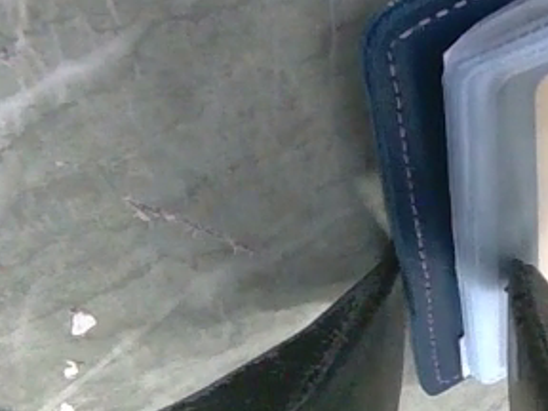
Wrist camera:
| camera-to-point (x=537, y=326) distance | 0.10 metres |
| depth at point (x=88, y=282) | 0.13 metres |
| 3D dist point (x=537, y=326) to point (x=413, y=364) | 0.07 metres |
